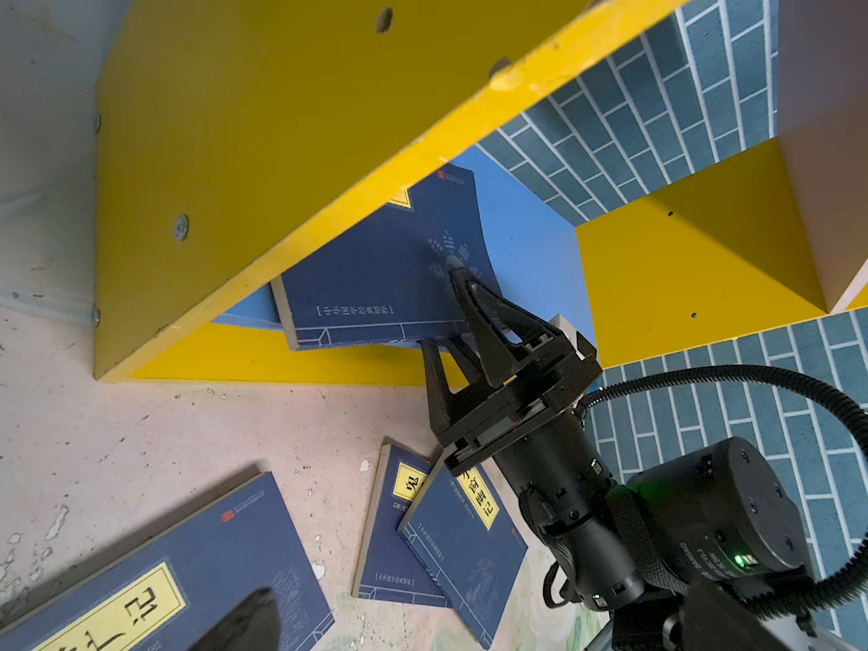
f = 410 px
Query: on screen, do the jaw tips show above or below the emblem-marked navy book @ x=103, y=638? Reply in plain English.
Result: In the shot, the jaw tips are above the emblem-marked navy book @ x=103, y=638.
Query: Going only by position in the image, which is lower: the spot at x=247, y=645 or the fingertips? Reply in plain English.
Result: In the image, the spot at x=247, y=645 appears lower than the fingertips.
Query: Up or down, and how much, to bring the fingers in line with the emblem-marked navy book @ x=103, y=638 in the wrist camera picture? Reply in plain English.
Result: Just 14.0 cm down.
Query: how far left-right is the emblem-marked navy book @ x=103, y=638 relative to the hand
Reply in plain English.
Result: It comes to 20.5 cm left.
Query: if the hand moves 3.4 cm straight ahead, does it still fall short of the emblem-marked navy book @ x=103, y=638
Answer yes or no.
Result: yes
